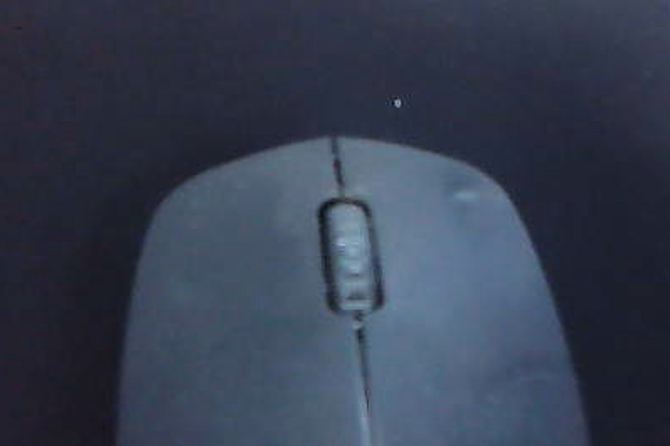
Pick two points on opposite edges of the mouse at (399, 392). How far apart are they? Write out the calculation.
Real size ≈ 6.0 cm
Edge pixels: (120, 392), (578, 392)
Size in the image = 578 − 120 = 458 px
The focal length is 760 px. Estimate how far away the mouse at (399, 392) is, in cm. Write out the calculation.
Distance = focal length × real size ÷ size in the image = 760 × 6.0 ÷ 458 = 10.0 cm
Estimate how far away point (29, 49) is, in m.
0.128
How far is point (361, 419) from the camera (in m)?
0.091
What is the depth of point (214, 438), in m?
0.091
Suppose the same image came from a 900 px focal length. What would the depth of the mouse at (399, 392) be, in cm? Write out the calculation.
Distance = focal length × real size ÷ size in the image = 900 × 6.0 ÷ 458 = 11.8 cm
